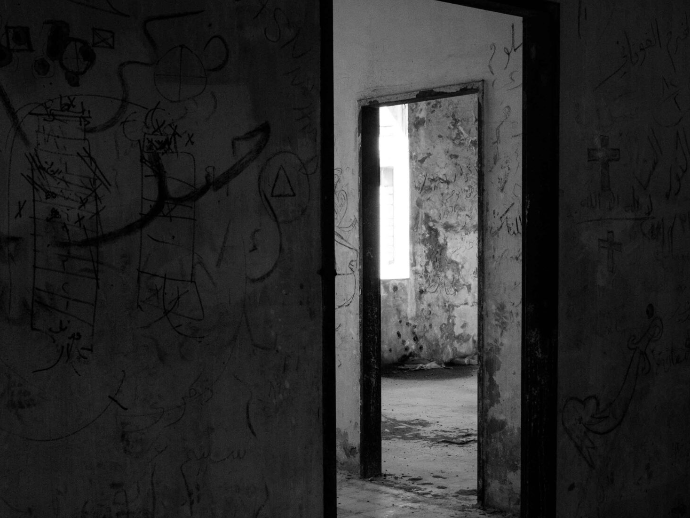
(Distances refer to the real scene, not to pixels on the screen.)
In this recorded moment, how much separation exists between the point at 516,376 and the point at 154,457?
3.01m

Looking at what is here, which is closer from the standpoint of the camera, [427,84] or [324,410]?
[324,410]

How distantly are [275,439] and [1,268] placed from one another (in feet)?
3.08

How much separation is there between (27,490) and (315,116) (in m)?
1.31

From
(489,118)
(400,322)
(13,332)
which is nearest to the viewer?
(13,332)

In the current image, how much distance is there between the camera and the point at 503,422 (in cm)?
545

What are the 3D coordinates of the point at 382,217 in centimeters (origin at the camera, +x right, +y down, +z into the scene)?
(41, -45, 1107)

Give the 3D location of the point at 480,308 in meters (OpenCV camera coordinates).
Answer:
(0.77, 0.28, 5.66)

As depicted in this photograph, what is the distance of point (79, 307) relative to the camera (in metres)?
2.64

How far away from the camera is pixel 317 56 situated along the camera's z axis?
3046 mm

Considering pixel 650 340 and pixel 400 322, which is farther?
pixel 400 322

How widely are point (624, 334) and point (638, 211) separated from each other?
502 mm

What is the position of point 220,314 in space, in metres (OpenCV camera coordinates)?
(-0.35, 0.16, 2.88)

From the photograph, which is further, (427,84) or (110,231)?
(427,84)

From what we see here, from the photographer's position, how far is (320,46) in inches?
120

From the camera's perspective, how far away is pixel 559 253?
3.78 meters

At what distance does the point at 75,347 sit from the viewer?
2.63 metres

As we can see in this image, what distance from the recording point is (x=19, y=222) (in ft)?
8.33

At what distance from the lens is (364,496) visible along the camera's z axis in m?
5.82

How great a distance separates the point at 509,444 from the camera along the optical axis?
5.42 metres

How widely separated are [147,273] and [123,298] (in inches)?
3.7

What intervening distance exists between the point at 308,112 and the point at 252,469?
106cm

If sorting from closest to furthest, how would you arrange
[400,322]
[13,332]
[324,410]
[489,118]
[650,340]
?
[13,332], [324,410], [650,340], [489,118], [400,322]
